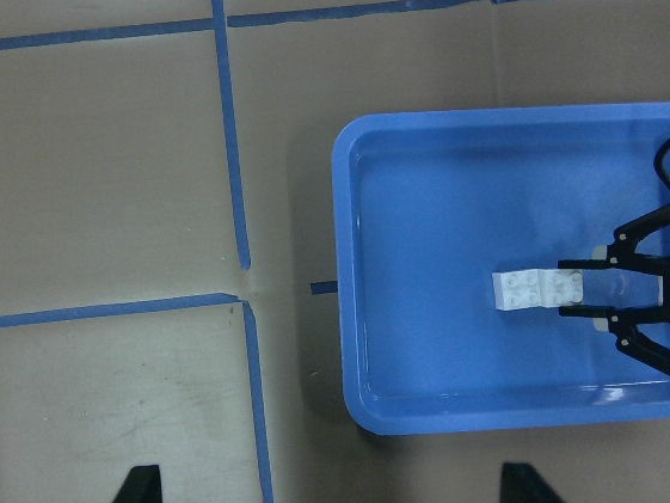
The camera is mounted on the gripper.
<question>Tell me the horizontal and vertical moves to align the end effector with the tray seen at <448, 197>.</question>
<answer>5.0 inches to the right and 3.4 inches up</answer>
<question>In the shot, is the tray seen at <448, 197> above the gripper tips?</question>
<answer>yes</answer>
